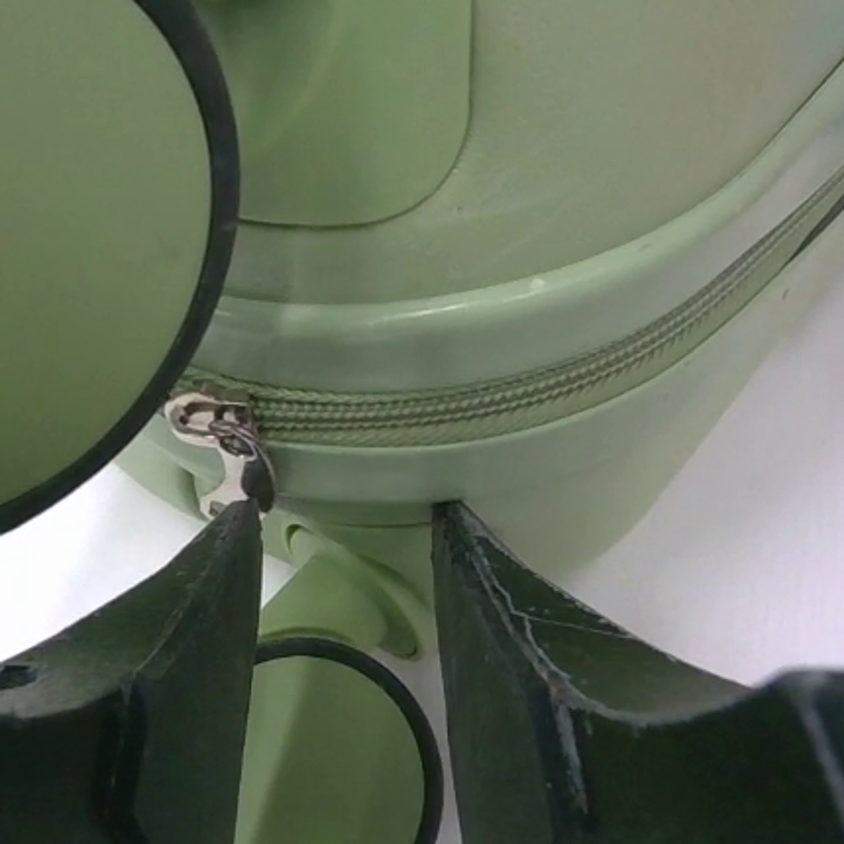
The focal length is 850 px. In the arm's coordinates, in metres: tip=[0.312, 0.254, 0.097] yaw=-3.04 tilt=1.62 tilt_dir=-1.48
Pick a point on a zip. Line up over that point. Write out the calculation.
Zip: pixel (464, 415)
Where the gripper would land: (343, 514)
Offset right in the image: about 0.021 m
Offset up in the image: about -0.002 m
Image right, in the arm's axes = (cos(yaw), sin(yaw)) = (cos(-3.04), sin(-3.04)) = (-0.995, -0.101)
Image up, in the arm's axes = (-sin(yaw), cos(yaw)) = (0.101, -0.995)
Move = offset right * image right + offset up * image up = 0.021 * (-0.995, -0.101) + (-0.002) * (0.101, -0.995) = (-0.021, 0.000) m
Target = tip + move = (0.312, 0.254) + (-0.021, 0.000) = (0.291, 0.254) m
Length of the move = sqrt((-0.021)^2 + 0.000^2) = 0.021 m
Lined up before moving (within 0.02 m)? 0.021 >= 0.02, so no
